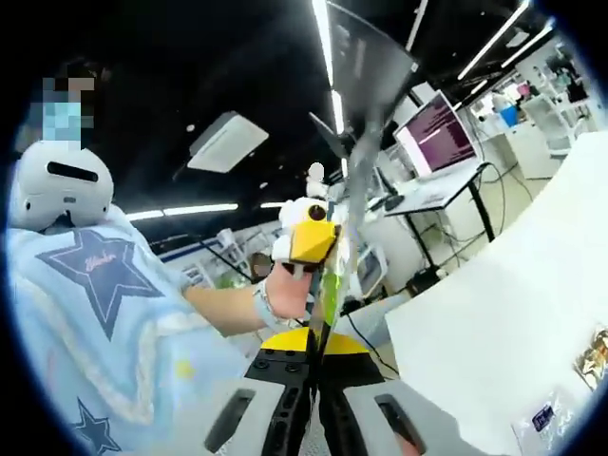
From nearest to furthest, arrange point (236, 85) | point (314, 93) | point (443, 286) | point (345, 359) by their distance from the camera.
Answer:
point (345, 359) < point (443, 286) < point (236, 85) < point (314, 93)

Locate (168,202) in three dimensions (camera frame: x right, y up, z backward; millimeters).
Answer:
(-2803, 669, -3005)

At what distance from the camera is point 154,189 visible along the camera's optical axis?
243.7cm

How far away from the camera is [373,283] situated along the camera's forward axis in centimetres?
127.1

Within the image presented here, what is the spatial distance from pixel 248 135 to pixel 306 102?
1010 mm

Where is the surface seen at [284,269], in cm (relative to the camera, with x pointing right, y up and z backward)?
(-3.8, -3.7, -23.5)

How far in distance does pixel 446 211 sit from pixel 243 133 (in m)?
2.481

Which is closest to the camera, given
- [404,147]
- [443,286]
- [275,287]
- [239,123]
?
[275,287]

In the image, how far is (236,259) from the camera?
509.0 centimetres

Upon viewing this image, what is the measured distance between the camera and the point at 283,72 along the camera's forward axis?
1783 millimetres

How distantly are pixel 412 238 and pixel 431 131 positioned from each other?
1.182 meters

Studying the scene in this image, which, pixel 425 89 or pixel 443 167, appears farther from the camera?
pixel 425 89

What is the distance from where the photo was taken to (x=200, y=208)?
12.265ft

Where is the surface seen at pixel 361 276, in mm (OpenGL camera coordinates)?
(305, -266, -1340)

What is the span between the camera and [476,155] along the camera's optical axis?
0.408m

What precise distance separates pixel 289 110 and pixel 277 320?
3045 millimetres

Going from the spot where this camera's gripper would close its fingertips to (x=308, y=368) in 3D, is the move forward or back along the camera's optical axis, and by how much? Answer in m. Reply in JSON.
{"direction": "back", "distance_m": 0.060}

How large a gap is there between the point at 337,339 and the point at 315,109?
338.1 cm

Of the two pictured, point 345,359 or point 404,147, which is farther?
point 404,147

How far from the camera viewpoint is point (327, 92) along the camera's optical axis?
2417 mm

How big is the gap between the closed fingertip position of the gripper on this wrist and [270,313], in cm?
15.6

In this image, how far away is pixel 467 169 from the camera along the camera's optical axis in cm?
44.5

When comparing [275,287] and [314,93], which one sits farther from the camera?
[314,93]

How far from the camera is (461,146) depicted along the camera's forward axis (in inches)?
17.60

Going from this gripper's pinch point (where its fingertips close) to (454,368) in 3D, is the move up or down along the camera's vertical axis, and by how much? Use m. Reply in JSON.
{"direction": "down", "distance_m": 0.102}

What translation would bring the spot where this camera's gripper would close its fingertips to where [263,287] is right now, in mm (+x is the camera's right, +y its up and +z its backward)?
(-85, -13, -138)

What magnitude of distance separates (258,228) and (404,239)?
4888 mm
